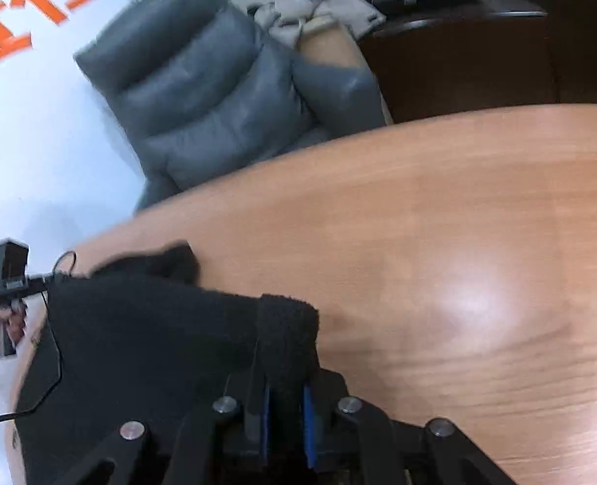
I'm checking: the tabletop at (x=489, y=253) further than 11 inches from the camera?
No
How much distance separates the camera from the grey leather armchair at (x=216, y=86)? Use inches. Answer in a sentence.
The range from the camera to the grey leather armchair at (x=216, y=86) is 32.7 inches.
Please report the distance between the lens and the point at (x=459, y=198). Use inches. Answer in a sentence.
The photo places the point at (x=459, y=198) at a depth of 6.6 inches.
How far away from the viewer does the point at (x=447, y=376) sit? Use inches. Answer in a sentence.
By my estimate, the point at (x=447, y=376) is 4.7 inches from the camera.
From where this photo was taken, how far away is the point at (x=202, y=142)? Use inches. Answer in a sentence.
By my estimate, the point at (x=202, y=142) is 34.9 inches from the camera.
